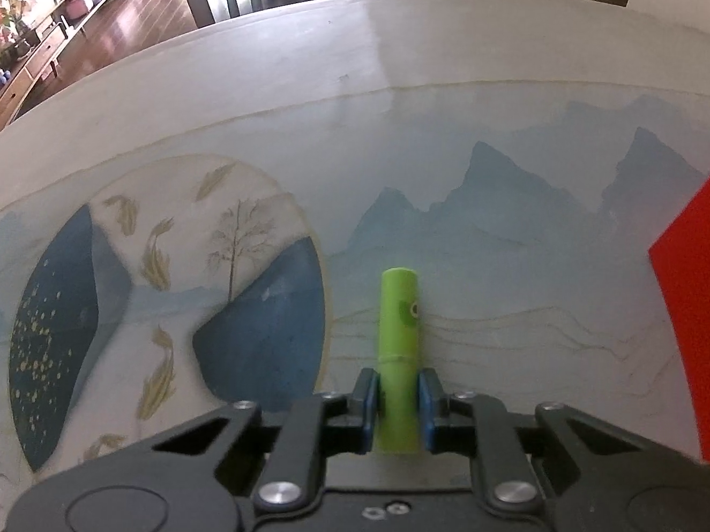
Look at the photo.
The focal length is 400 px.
**what is distance of the green tube at column 397, row 430 to the camera
Use cm. No need to be exact.**
13

